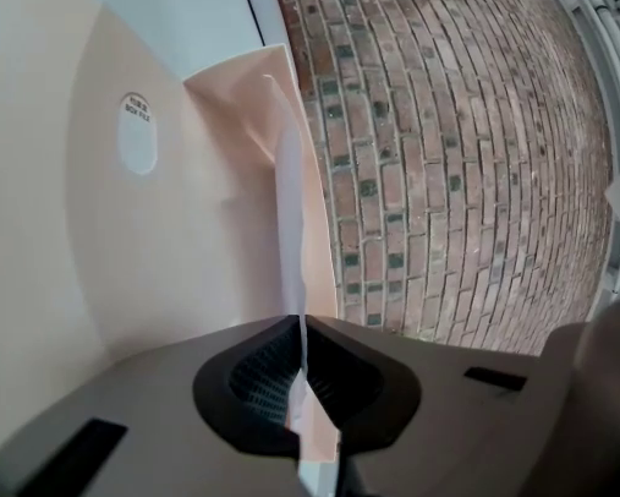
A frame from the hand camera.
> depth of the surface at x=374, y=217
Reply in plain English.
Roughly 47.0 cm from the viewpoint.
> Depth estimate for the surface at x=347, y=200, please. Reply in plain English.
About 46.3 cm.
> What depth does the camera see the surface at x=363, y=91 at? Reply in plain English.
It's 37.2 cm away.
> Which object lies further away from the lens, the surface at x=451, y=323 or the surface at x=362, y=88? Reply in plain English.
The surface at x=451, y=323 sits farther back.
